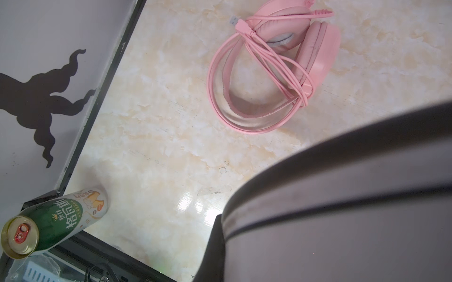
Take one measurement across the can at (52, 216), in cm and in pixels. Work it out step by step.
Actual size ≈ 6.2 cm
Edges: (47, 201), (61, 242)
Apparent size = sqrt((61 - 47)^2 + (242 - 201)^2) = 43 px
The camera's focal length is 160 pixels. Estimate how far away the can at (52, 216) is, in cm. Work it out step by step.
Depth = focal length * actual size / apparent size = 160 * 6.2 / 43 = 23.1 cm
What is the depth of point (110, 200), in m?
0.326
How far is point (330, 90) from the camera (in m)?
0.314
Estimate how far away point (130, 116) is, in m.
0.330
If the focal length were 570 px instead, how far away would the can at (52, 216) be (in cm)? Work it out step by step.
Depth = focal length * actual size / apparent size = 570 * 6.2 / 43 = 82.2 cm
